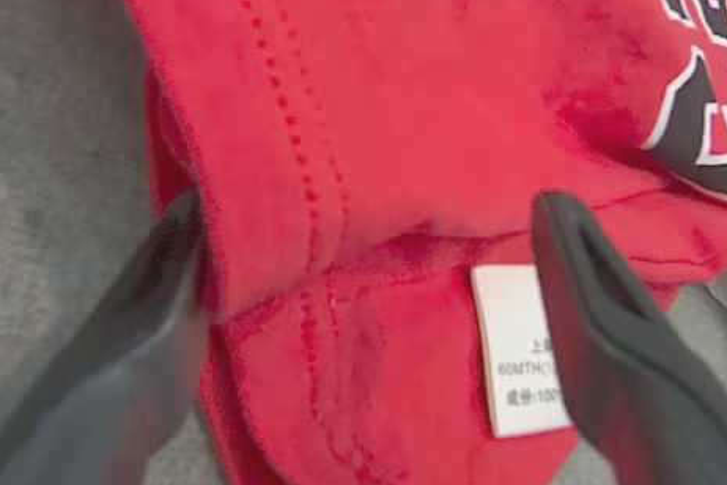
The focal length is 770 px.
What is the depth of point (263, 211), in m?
0.090
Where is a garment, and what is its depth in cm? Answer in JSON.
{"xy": [458, 30], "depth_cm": 13.2}
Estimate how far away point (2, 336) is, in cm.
9.3
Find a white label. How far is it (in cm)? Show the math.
Location: (521, 381)
Opposite edges: (507, 265), (531, 433)
Size in pixels = √((531 − 507)² + (433 − 265)²) = 170 px
Physical size ≈ 3.0 cm
Depth = focal length × physical size / size in pixels = 770 × 3.0 / 170 = 13.6 cm
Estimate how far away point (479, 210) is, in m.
0.127
